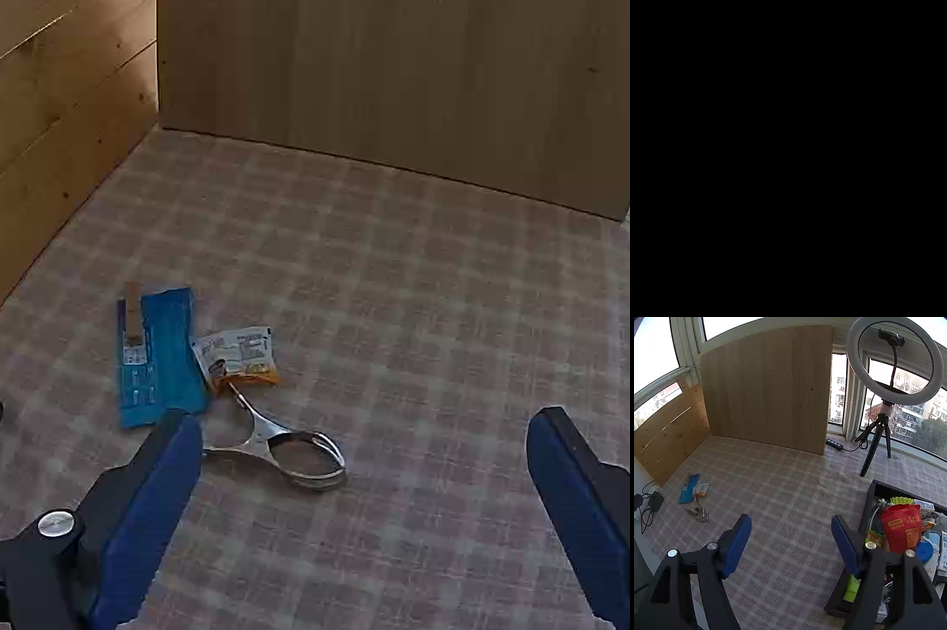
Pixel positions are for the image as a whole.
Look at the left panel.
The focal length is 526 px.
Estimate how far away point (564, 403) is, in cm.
36.9
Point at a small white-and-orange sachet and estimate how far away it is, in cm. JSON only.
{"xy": [238, 356], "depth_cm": 36.8}
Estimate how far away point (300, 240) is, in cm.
46.7
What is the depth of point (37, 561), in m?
0.059
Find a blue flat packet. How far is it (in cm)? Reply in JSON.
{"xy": [159, 356], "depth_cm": 37.0}
